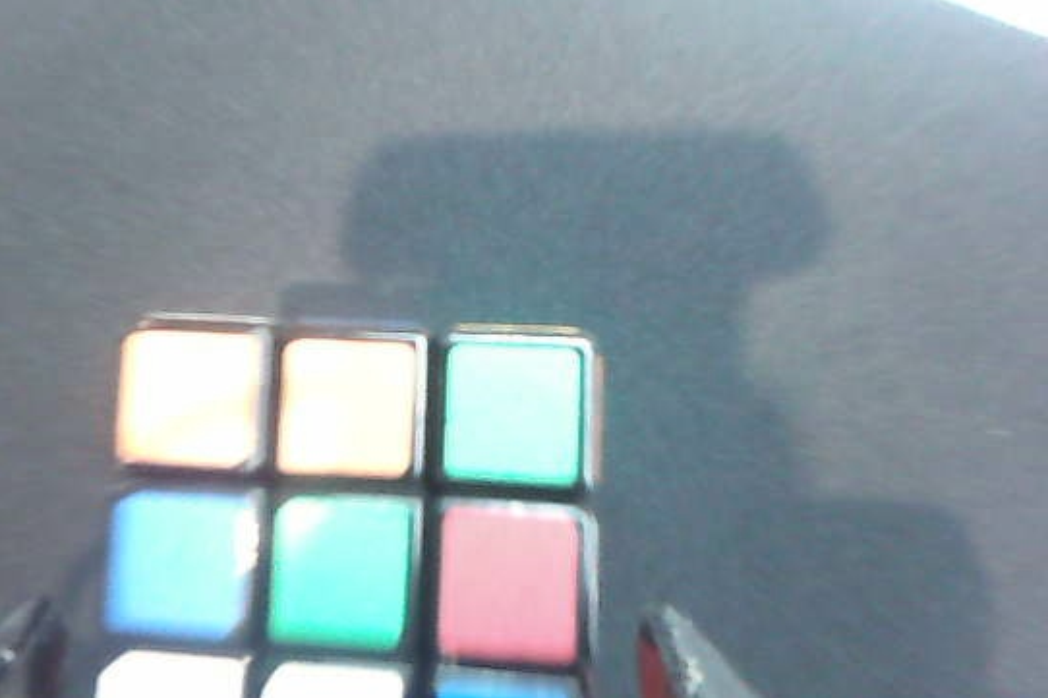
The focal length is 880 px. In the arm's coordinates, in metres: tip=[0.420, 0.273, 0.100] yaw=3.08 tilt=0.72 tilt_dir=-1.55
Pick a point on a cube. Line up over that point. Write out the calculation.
Cube: at (354, 488)
Spot straight below the gripper: (365, 622)
Error right in the picture ≈ -0.001 m
Error up in the picture ≈ 0.015 m
Picture right, in the arm's axes = (cos(yaw), sin(yaw)) = (cos(3.08), sin(3.08)) = (-0.998, 0.062)
Picture up, in the arm's axes = (-sin(yaw), cos(yaw)) = (-0.062, -0.998)
Move = error right × picture right + error up × picture up = -0.001 × (-0.998, 0.062) + 0.015 × (-0.062, -0.998) = (0.000, -0.015) m
New position = tip + move = (0.420, 0.273) + (0.000, -0.015) = (0.420, 0.258) m
Length of the move = √(0.000² + (-0.015)²) = 0.015 m
Lined up before the move (within 0.02 m)? 0.015 < 0.02, so yes
